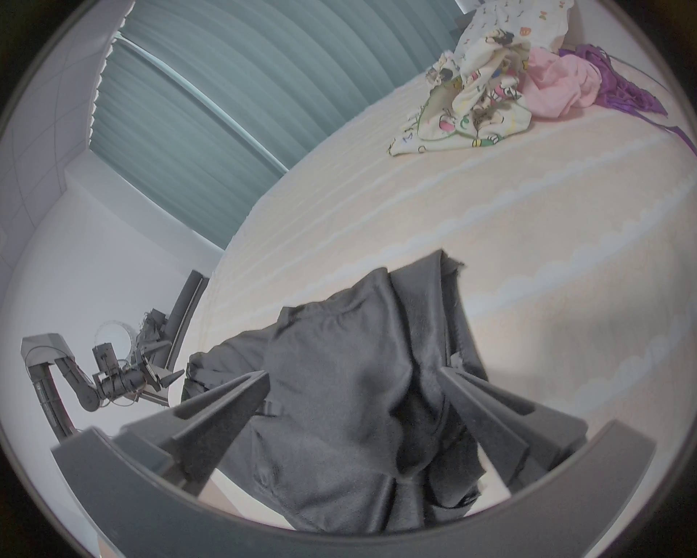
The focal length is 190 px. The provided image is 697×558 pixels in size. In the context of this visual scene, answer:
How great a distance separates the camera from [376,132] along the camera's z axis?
0.432 m

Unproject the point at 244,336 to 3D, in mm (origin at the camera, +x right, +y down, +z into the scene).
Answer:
(-179, 99, 294)

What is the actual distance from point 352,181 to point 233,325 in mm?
381

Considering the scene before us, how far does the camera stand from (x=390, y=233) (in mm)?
197

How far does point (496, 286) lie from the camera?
0.349 ft

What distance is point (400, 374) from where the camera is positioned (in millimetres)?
117

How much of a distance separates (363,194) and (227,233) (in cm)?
237.7

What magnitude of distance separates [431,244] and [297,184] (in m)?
0.683

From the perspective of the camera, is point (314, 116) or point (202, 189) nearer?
point (314, 116)

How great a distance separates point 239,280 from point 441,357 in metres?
0.537

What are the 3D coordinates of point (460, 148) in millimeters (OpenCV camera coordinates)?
(146, -170, 191)

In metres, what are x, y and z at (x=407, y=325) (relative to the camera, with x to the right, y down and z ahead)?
(0.043, 0.034, 0.132)

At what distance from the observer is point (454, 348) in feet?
0.348

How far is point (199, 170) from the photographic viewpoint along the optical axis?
1.353 metres

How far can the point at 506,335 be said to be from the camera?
9.0 centimetres

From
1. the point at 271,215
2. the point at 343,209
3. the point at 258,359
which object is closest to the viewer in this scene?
the point at 258,359

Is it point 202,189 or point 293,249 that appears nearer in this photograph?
point 293,249

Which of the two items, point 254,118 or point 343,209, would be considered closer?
point 343,209

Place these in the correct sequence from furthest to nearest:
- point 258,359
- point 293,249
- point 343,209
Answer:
point 293,249 → point 343,209 → point 258,359

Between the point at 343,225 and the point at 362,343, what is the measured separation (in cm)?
17.9

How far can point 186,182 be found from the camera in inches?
55.60

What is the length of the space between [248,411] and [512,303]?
15.7cm

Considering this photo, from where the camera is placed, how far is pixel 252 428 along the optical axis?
0.156 meters
